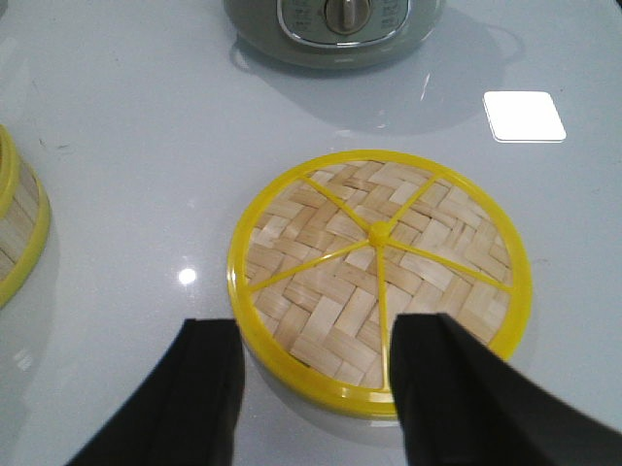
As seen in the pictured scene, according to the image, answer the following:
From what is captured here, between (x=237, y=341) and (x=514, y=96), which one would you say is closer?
(x=237, y=341)

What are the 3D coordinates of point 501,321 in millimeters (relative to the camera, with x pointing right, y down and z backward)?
(127, 66, -317)

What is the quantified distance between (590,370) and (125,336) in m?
0.315

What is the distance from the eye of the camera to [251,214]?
374 millimetres

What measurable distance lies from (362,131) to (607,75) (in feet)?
0.905

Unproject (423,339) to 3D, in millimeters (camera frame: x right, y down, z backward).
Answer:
(24, 25, -100)

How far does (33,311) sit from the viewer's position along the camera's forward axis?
0.348m

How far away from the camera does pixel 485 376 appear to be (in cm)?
8.1

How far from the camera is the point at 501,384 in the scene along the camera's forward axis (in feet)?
0.256

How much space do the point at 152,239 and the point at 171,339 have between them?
0.090 meters

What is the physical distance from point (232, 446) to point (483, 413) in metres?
0.047

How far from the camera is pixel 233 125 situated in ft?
1.524

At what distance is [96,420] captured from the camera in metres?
0.303

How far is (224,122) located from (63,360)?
9.91 inches

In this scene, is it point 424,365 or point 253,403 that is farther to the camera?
point 253,403

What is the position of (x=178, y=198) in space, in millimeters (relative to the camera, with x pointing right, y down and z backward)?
(-111, -20, -410)

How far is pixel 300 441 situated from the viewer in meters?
0.294

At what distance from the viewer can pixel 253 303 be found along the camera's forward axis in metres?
0.322

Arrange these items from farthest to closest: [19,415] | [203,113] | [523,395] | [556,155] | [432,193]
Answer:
[203,113]
[556,155]
[432,193]
[19,415]
[523,395]

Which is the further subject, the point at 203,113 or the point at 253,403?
the point at 203,113

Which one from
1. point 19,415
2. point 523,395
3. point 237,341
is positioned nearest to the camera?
point 523,395

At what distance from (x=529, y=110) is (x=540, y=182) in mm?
95

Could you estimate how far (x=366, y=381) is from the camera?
11.51 inches
